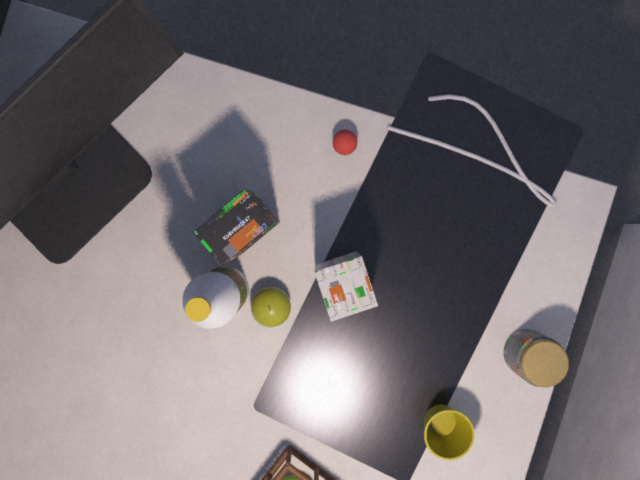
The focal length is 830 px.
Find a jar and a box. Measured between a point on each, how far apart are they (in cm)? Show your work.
Jar: at (536, 358), depth ~ 121.4 cm
Box: at (236, 227), depth ~ 114.2 cm
Difference across the image ~ 47.0 cm
Depth difference = 121.4 - 114.2 = 7.2 cm
Distance = sqrt(difference across the image**2 + depth difference**2) = sqrt(47.0**2 + 7.2**2) = 47.5 cm
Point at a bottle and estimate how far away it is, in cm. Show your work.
Location: (215, 297)
Edges: (204, 273), (228, 321)
Apparent span = sqrt((228 - 204)**2 + (321 - 273)**2) = 54 px
Actual span ~ 7.3 cm
Distance = focal length * actual span / apparent span = 830 * 7.3 / 54 = 112.2 cm
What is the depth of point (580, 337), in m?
1.946
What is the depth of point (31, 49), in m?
1.318
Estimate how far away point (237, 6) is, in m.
1.929
